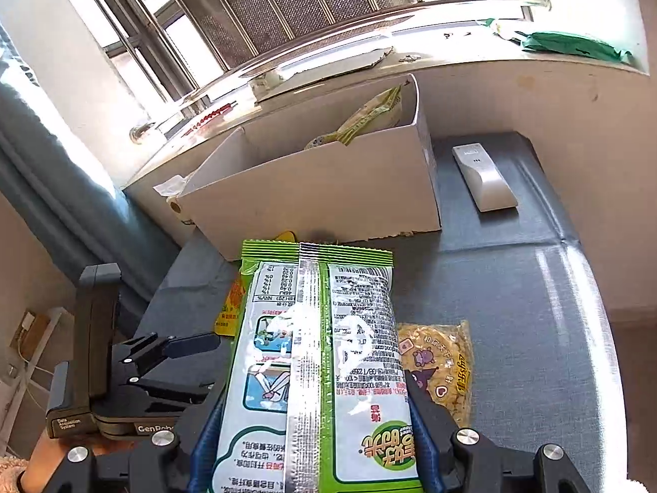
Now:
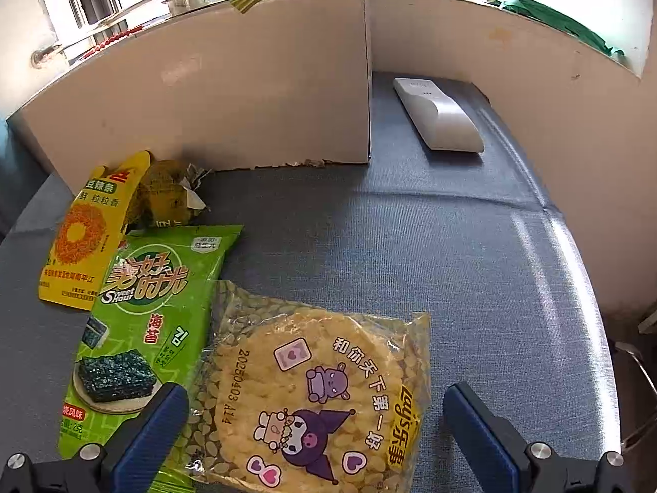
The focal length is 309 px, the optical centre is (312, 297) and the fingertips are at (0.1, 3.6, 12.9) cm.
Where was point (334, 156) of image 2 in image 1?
[417, 227]
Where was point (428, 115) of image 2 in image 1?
[476, 184]
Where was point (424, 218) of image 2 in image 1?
[479, 265]
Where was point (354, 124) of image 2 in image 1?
[428, 207]
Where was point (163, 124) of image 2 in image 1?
[294, 211]
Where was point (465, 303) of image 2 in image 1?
[502, 317]
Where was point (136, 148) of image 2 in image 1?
[280, 229]
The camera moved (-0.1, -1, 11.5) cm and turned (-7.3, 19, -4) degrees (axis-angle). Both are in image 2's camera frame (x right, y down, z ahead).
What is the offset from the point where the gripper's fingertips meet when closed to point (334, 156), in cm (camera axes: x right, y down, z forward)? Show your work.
Match in image 1: (417, 227)
Lens distortion: too large to triangulate
Estimated depth ≈ 19.4 cm
Right of the camera ≈ 1.5 cm
Down from the camera ≈ -9.5 cm
From the fingertips = (right, down, depth) - fingertips = (1.5, -9.5, 19.4) - (0.1, 3.6, 12.9) = (1.4, -13.1, 6.5) cm
Between the fingers? no
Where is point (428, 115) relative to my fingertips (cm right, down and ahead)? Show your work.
Match in image 1: (476, 184)
Lens distortion: too large to triangulate
Estimated depth ≈ 19.8 cm
Right of the camera ≈ 9.0 cm
Down from the camera ≈ -14.2 cm
From the fingertips = (right, down, depth) - fingertips = (9.0, -14.2, 19.8) - (0.1, 3.6, 12.9) = (8.9, -17.8, 6.9) cm
Between the fingers? no
